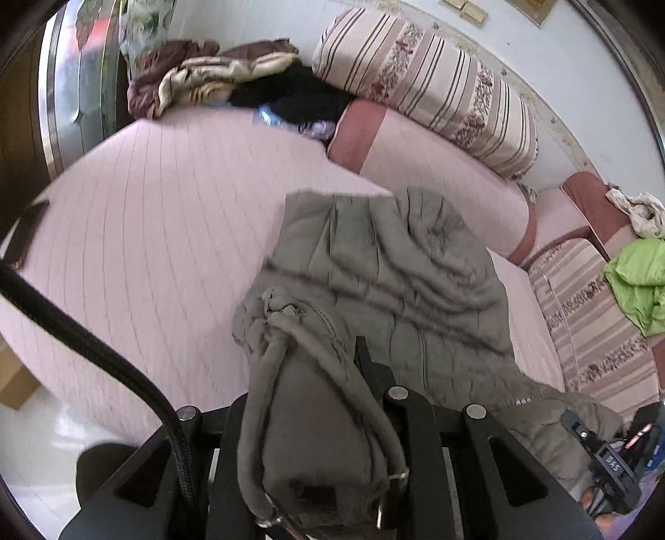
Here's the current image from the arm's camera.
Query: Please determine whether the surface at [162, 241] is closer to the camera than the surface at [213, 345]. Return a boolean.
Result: False
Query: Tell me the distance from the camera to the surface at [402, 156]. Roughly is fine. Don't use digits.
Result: Sixty-four centimetres
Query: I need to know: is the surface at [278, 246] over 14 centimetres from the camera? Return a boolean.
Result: True
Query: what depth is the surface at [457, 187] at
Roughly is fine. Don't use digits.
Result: Sixty-seven centimetres
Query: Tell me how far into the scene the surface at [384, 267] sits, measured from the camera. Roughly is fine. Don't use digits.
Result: Thirty-two centimetres
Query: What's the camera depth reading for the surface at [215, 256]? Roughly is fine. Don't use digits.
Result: Thirty-three centimetres
